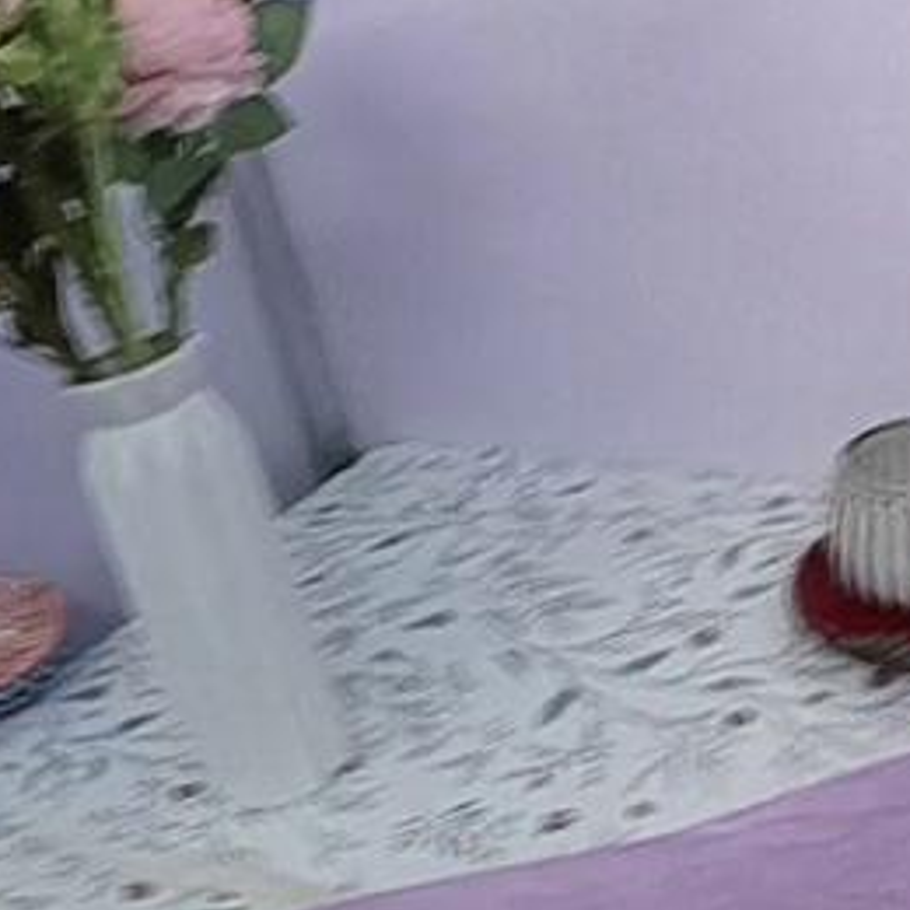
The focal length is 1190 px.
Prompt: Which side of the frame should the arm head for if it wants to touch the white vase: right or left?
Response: left

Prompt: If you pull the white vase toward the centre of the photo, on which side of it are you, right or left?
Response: right

